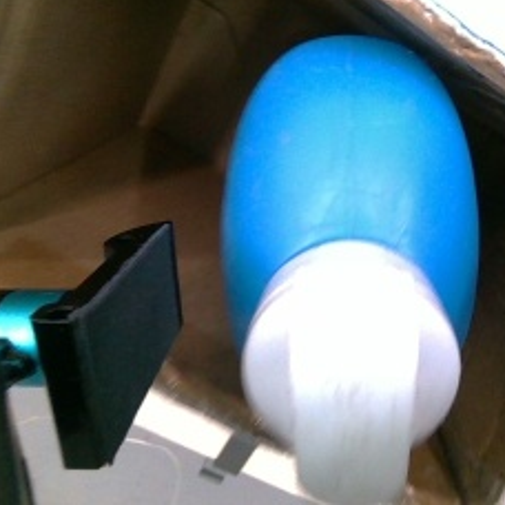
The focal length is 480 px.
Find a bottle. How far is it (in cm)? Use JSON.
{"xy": [351, 233], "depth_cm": 6.9}
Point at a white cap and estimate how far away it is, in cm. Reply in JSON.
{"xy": [351, 355], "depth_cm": 5.3}
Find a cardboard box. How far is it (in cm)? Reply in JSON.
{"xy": [47, 98], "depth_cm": 12.4}
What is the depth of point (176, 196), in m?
0.196
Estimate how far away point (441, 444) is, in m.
0.149
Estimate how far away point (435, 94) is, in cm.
8.2
